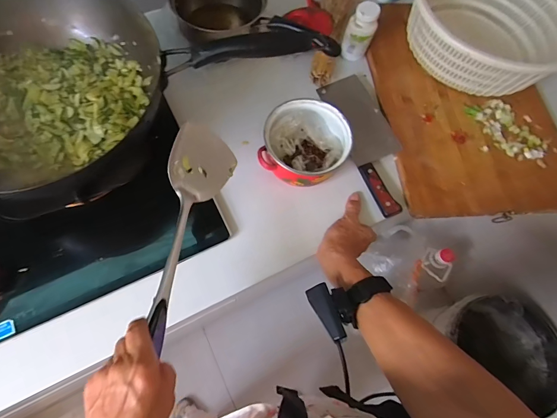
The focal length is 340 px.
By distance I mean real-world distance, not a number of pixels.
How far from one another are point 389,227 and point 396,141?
781mm

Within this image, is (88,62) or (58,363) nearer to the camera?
(88,62)

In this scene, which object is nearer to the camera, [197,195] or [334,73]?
[197,195]

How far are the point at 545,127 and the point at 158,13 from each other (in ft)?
2.496

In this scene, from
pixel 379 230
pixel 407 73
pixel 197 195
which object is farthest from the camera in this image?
pixel 379 230

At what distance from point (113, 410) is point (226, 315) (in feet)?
3.352

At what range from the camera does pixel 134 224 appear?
0.652 meters

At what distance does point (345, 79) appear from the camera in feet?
2.143

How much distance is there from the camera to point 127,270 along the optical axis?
0.485 meters

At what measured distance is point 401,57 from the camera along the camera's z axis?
2.216 ft

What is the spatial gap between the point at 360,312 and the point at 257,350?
933mm

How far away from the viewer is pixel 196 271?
0.645 meters

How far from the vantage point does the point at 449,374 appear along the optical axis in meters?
0.333

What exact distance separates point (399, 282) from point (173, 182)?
2.555 feet

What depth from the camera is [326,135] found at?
0.592 meters

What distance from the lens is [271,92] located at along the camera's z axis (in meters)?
0.634

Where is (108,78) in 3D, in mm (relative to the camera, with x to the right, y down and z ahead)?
(-255, -196, 475)

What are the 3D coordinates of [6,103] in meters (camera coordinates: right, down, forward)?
(-0.398, -0.154, 0.453)

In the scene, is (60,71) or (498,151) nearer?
(60,71)

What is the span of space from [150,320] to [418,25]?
0.643 meters

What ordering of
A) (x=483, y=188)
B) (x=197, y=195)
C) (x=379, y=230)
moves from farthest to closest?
(x=379, y=230)
(x=483, y=188)
(x=197, y=195)

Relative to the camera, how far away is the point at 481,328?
1.196 meters

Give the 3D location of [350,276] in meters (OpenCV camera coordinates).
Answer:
(0.094, 0.090, 0.465)
